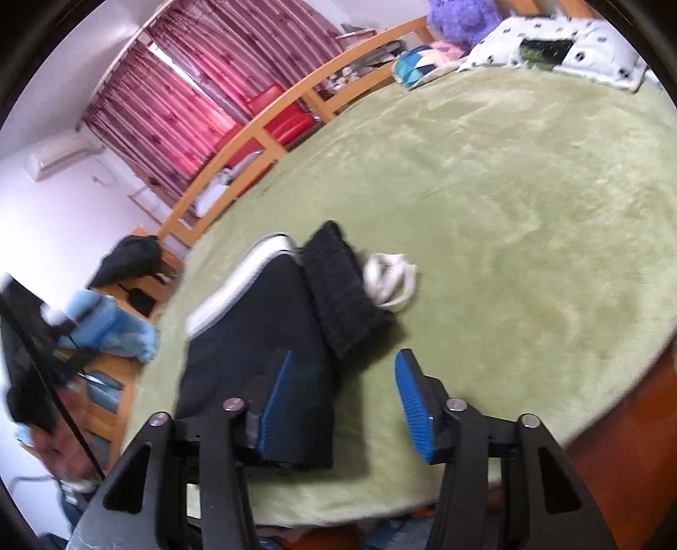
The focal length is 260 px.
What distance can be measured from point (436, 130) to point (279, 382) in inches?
20.19

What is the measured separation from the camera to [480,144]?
30.6 cm

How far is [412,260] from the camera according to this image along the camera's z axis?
10.43 inches

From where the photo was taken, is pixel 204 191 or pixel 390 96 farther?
pixel 204 191

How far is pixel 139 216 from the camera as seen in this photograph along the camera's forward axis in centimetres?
182.1

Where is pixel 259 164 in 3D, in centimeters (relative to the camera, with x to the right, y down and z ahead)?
(-39.4, -58.2, 109.2)

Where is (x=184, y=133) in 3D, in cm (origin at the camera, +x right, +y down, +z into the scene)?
(-152.8, -148.8, 184.3)

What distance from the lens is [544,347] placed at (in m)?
0.136

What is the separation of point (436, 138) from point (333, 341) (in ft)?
1.302

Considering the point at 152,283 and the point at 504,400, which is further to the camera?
the point at 152,283

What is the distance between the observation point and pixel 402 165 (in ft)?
1.339

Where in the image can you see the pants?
(262, 339)

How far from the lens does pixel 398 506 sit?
13.2 cm

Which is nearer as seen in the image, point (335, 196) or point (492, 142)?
point (492, 142)

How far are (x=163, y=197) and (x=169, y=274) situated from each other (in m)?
1.586

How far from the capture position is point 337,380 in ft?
0.773

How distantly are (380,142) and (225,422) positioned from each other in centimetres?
61.7

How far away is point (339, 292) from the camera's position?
0.797ft

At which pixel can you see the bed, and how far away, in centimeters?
[508,212], 21.7 centimeters
